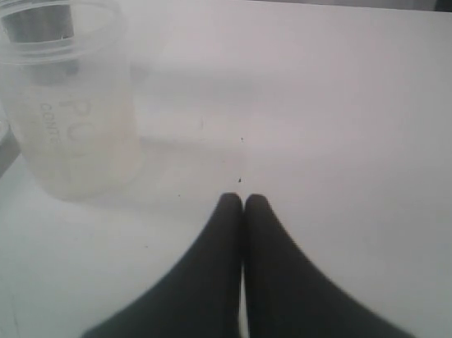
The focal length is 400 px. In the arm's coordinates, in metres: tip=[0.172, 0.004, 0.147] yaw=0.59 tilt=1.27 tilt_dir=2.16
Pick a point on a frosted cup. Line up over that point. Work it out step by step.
Frosted cup: pixel (67, 104)
Where the gripper would land: below the picture
Error right in the picture ≈ -0.111 m
Error up in the picture ≈ 0.144 m
Picture right, in the arm's axes = (cos(yaw), sin(yaw)) = (cos(0.59), sin(0.59)) = (0.831, 0.556)
Picture up, in the arm's axes = (-sin(yaw), cos(yaw)) = (-0.556, 0.831)
Move = error right × picture right + error up × picture up = -0.111 × (0.831, 0.556) + 0.144 × (-0.556, 0.831) = (-0.172, 0.058) m
New position = tip + move = (0.172, 0.004) + (-0.172, 0.058) = (0.000, 0.062) m
Length of the move = √((-0.172)² + 0.058²) = 0.182 m
Lined up already (within 0.02 m)? 0.182 ≥ 0.02, so no
